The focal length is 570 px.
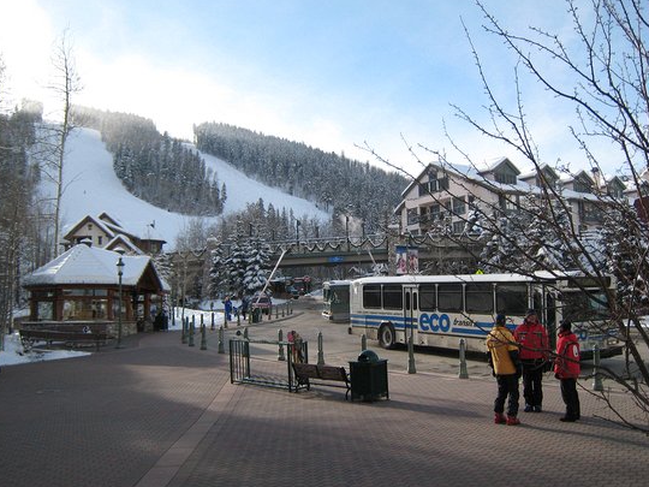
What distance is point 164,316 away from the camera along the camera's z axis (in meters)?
39.3

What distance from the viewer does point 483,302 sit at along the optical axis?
18.2 metres

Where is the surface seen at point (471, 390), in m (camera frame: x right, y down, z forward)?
(3.20, 3.18, 12.46)

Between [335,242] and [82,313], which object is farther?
[335,242]

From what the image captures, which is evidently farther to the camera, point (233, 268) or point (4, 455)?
point (233, 268)

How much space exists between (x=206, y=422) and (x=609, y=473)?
6315 millimetres

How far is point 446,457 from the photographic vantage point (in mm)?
7305

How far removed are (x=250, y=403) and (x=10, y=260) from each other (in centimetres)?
1904

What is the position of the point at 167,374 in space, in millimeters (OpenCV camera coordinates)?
(-4615, 3856, 16963)

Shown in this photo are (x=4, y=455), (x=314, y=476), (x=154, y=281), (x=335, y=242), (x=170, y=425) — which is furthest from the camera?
(x=335, y=242)

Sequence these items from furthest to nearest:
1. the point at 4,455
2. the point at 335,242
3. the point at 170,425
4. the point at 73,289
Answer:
the point at 335,242 → the point at 73,289 → the point at 170,425 → the point at 4,455

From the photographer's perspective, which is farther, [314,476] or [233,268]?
[233,268]

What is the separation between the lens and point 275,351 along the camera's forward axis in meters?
22.2

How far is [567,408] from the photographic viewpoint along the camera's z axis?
912 cm

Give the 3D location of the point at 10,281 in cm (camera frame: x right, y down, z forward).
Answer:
(-1399, 171, 2563)

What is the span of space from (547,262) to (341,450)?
16.6 feet

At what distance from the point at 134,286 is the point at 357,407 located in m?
27.5

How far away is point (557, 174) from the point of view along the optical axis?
4.29m

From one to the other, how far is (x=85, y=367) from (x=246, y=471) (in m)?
14.8

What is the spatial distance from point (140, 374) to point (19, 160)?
29.7 metres

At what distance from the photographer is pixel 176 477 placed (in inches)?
267

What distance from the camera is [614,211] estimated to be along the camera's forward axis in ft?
12.4

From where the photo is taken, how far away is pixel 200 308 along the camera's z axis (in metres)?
75.5
